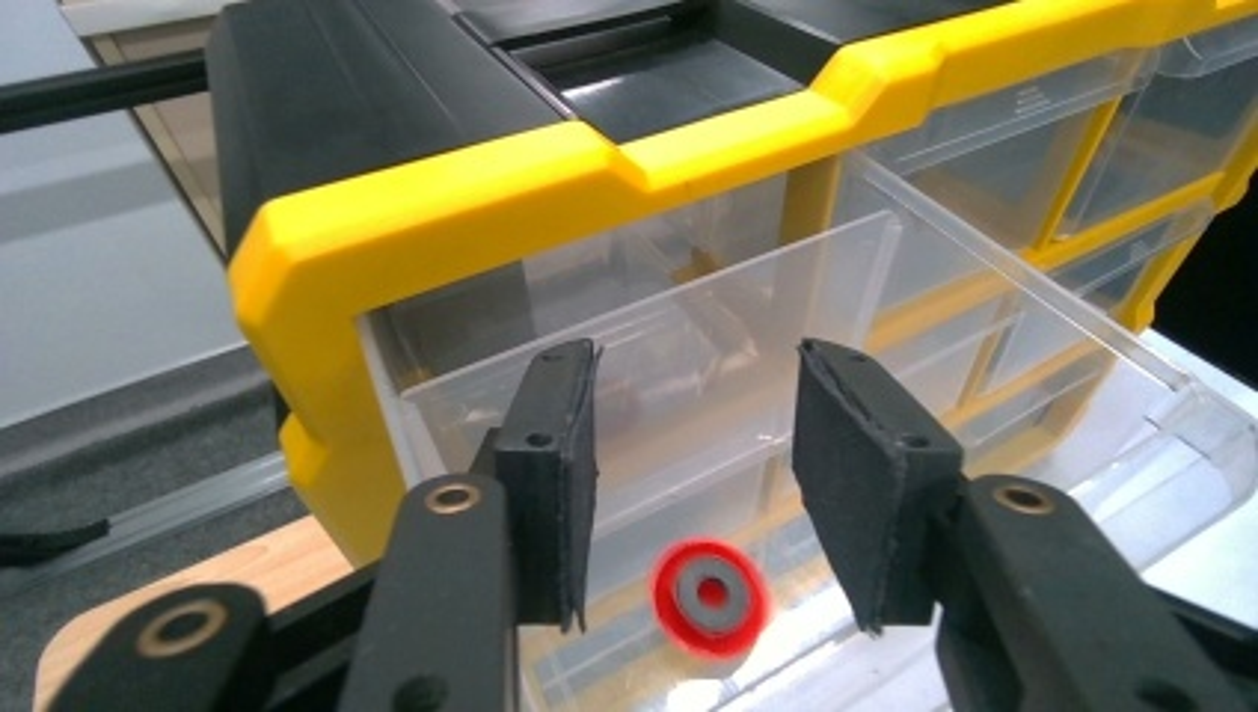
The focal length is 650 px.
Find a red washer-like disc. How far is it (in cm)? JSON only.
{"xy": [710, 591], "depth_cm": 16.3}
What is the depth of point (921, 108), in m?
0.15
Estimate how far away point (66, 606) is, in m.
1.08
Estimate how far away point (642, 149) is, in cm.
13.6
